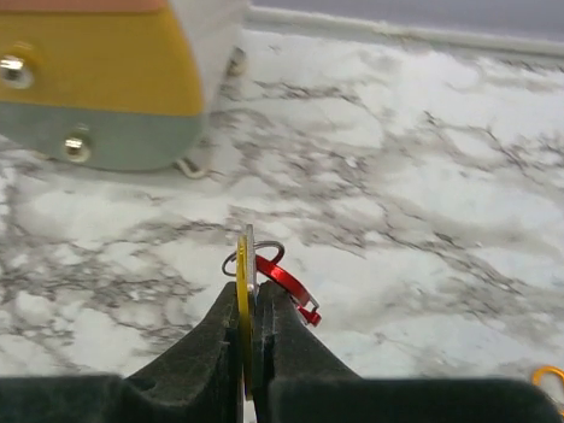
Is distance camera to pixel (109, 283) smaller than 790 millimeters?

Yes.

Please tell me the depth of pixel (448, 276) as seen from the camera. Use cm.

33.9

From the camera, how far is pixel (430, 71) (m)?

0.445

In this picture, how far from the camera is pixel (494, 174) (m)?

0.379

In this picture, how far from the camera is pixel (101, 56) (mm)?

284

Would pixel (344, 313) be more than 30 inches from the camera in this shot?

No.

